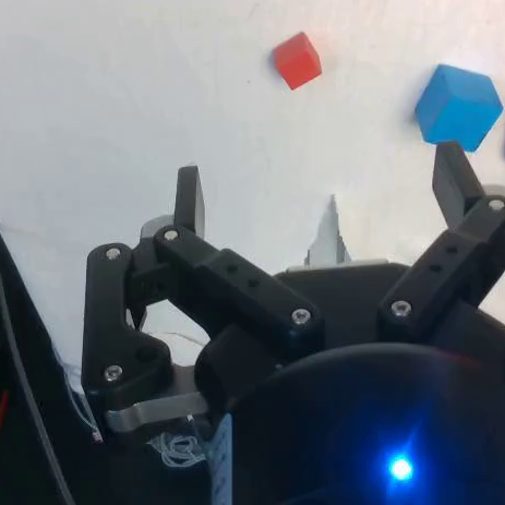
The Euclidean distance from the small red cube at (298,60) to the big blue cube at (459,106) measures 13.8 centimetres.
The depth of the small red cube at (298,60) is 54.9 centimetres.
The estimated width of the small red cube at (298,60) is 3.7 centimetres.
